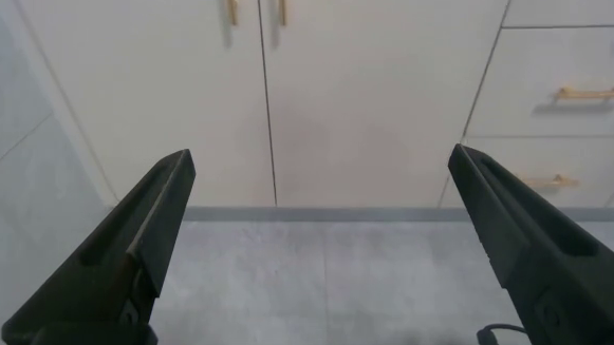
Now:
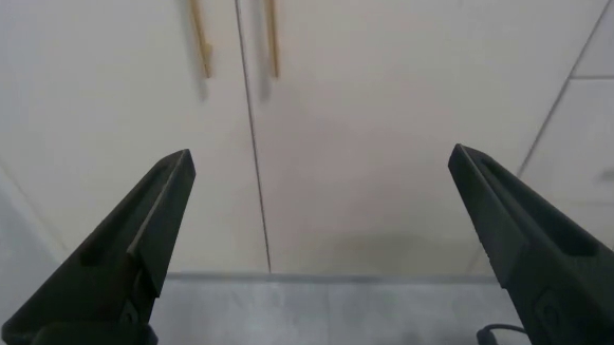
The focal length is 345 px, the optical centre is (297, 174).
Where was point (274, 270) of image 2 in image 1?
[279, 203]
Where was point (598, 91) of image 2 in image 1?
[523, 38]
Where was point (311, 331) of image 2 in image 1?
[310, 256]
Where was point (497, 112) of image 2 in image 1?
[449, 55]
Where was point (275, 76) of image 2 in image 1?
[283, 25]
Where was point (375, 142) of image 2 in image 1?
[358, 82]
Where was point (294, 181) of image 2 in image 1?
[296, 117]
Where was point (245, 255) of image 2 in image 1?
[255, 188]
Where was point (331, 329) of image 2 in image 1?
[326, 255]
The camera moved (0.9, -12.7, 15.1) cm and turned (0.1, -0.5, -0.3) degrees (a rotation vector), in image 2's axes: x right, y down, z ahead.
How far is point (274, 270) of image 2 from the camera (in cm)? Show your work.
Same point in image 1: (279, 203)
Lens distortion: small
Corrected for the turn = (279, 203) rotated by (-0.1, 0.5, 0.3) degrees = (282, 204)
Disparity in y = 204 - 270 = -66 px
Pixels from centre = 204 - 174 = 30 px
Depth = (focal length * move down - pixels from centre * move ahead) / disparity = (345 * (-12.7) - 30 * 15.1) / (-66) = (-4381.5 - 453) / (-66) = -4834.5 / (-66) = 73.2 cm
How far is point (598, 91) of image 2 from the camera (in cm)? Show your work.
Same point in image 1: (523, 38)
Lens distortion: too large to triangulate
Depth by eye ≈ 44.1 cm
